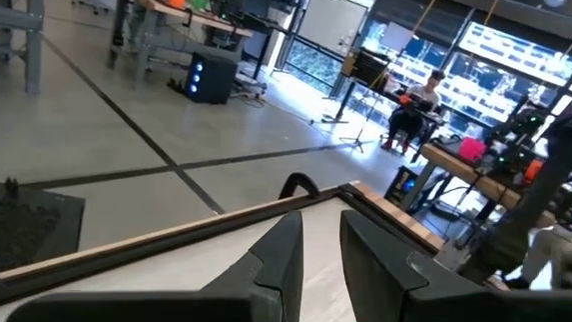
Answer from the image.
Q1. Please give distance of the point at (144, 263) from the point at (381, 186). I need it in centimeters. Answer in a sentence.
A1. Taking depth into account, the point at (144, 263) and the point at (381, 186) are 262.9 centimeters apart.

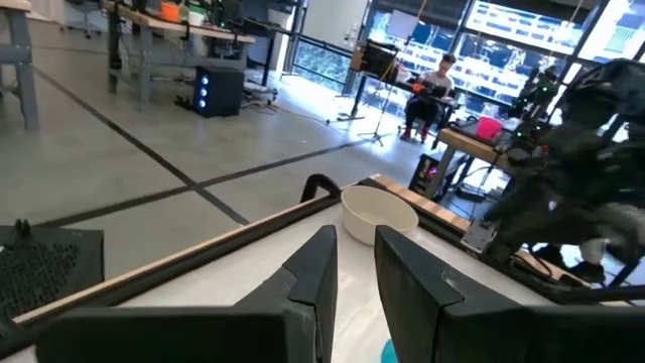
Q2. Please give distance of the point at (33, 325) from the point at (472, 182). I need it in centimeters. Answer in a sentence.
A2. Taking depth into account, the point at (33, 325) and the point at (472, 182) are 320.7 centimeters apart.

